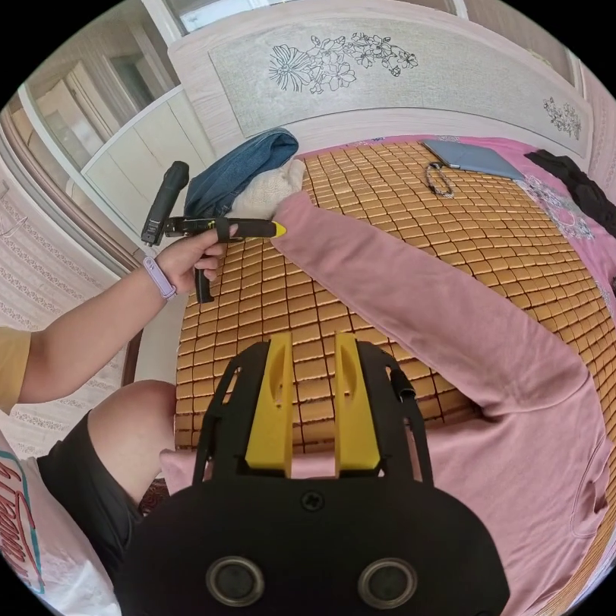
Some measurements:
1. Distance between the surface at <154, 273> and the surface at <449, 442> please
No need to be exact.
41 cm
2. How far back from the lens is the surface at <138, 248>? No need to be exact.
105 cm
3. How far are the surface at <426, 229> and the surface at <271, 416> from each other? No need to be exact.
39 cm
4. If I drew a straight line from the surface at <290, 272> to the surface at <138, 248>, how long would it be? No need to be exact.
127 cm
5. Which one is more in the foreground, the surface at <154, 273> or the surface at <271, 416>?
The surface at <271, 416>
